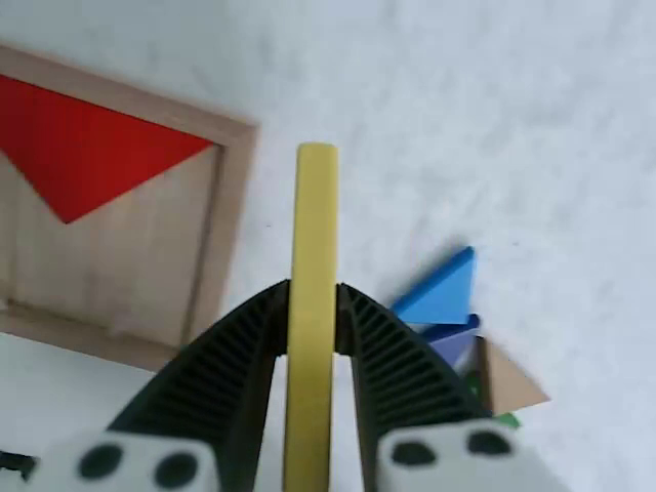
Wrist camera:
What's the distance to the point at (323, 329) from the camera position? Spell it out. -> eleven centimetres
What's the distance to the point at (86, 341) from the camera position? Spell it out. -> twenty centimetres
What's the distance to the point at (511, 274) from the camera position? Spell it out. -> eighteen centimetres
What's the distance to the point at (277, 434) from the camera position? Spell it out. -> twenty-two centimetres
